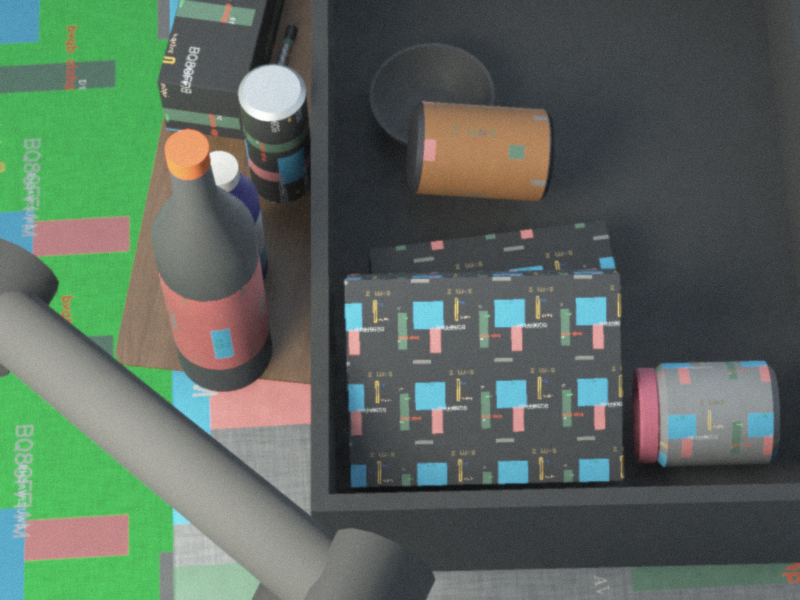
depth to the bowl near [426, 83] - 1.9 meters
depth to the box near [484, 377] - 1.7 meters
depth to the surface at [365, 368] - 1.7 meters
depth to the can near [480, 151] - 1.8 meters
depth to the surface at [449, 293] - 1.7 meters
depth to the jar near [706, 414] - 1.7 meters
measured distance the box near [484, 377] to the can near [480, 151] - 0.2 meters
